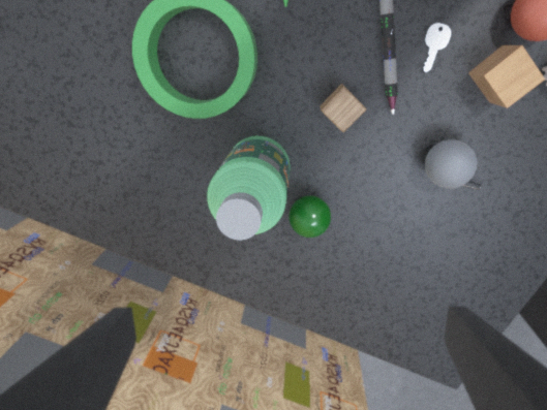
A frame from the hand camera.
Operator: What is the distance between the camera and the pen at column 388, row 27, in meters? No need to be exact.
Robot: Around 0.33 m
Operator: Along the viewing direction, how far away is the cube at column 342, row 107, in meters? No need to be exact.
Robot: Around 0.34 m
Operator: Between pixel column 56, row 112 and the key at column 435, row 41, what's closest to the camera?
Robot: The key at column 435, row 41
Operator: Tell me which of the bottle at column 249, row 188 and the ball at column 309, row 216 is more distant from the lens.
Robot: The ball
